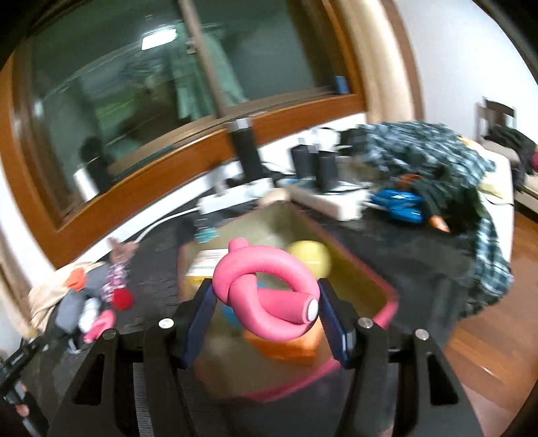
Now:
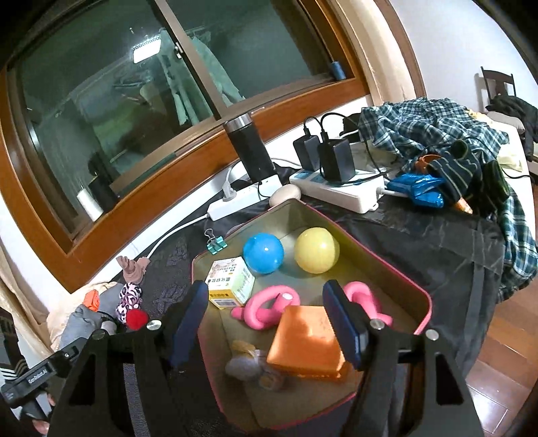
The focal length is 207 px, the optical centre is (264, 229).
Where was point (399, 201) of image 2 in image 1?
[379, 214]
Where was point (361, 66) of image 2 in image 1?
[364, 83]
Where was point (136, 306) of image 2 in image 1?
[122, 286]
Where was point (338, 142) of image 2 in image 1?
[328, 154]
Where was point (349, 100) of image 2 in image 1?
[347, 115]
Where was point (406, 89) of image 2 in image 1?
[404, 111]
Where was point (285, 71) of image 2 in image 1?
[289, 79]
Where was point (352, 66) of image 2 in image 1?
[355, 82]
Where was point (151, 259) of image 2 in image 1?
[140, 244]
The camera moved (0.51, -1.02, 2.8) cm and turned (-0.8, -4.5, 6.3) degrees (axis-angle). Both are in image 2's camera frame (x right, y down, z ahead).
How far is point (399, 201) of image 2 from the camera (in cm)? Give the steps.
Same point in image 1: (379, 214)
Lens distortion: too large to triangulate
Depth by eye ≈ 26.9 cm
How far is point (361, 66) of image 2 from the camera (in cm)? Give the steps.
Same point in image 1: (364, 83)
Lens distortion: too large to triangulate
Depth by eye ≈ 74.5 cm
